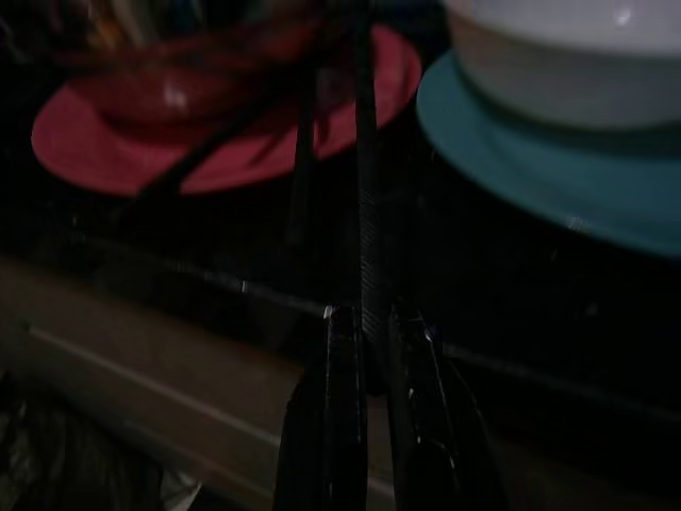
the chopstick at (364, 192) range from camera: 0.134 m
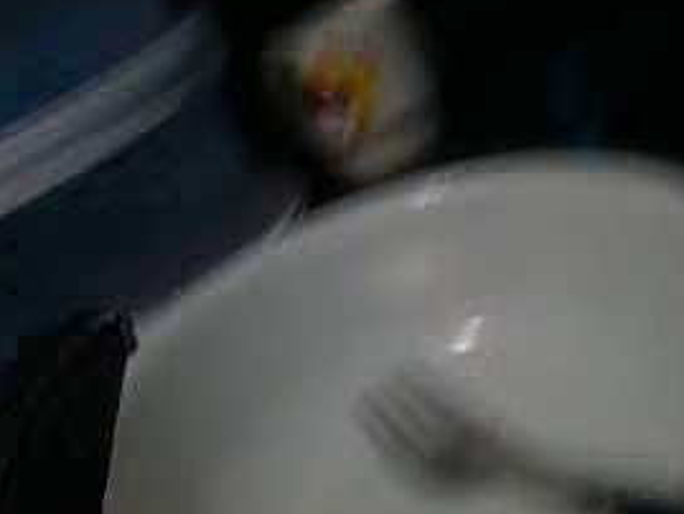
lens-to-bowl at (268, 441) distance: 0.267 m
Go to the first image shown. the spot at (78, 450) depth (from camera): 0.728 m
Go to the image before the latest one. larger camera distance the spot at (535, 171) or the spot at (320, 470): the spot at (535, 171)
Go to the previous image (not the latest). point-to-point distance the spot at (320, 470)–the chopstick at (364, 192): 0.088 m
